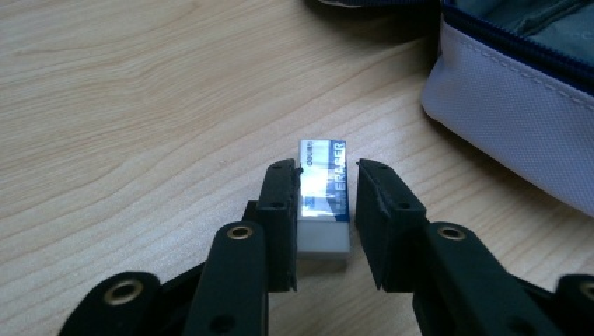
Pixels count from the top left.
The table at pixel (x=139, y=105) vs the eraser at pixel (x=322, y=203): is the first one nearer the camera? No.
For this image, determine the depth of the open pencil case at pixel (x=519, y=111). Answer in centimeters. 10 centimeters.
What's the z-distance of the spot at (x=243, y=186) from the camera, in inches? 5 inches.
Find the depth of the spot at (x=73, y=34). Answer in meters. 0.17 meters.
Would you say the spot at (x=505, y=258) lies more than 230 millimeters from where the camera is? No.
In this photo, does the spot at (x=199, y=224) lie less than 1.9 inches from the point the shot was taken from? No.
